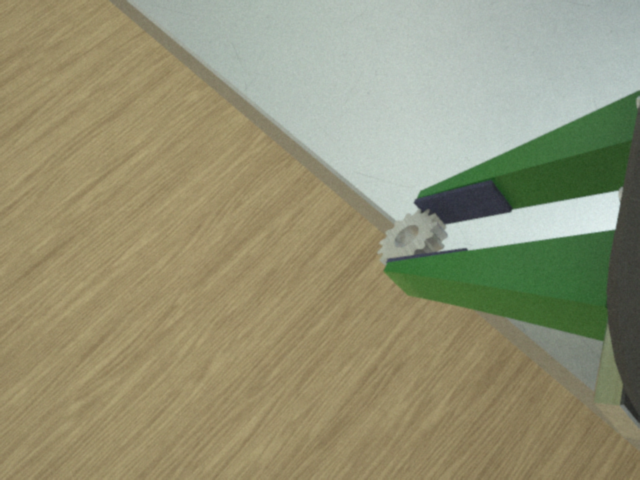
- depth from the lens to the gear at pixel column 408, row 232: 20.7 cm
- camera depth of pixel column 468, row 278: 15.2 cm
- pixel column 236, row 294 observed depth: 104.7 cm
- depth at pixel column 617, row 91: 33.6 cm
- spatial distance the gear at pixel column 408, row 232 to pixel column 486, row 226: 11.6 cm
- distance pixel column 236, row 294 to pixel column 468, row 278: 92.8 cm
